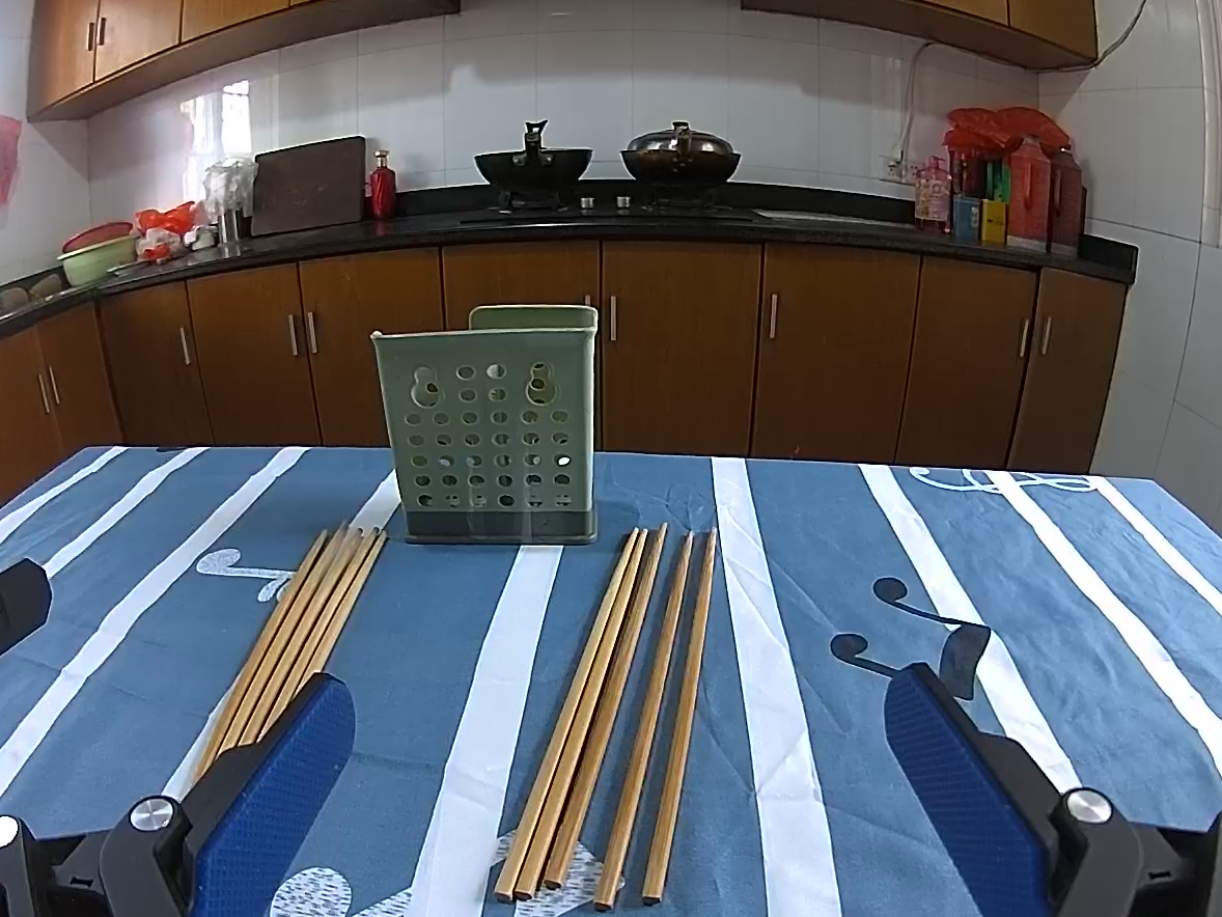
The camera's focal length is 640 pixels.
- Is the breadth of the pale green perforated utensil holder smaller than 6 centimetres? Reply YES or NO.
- NO
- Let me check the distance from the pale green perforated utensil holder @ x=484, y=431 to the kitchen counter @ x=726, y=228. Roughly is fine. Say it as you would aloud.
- one hundred twenty-one centimetres
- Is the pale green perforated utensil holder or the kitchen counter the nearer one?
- the pale green perforated utensil holder
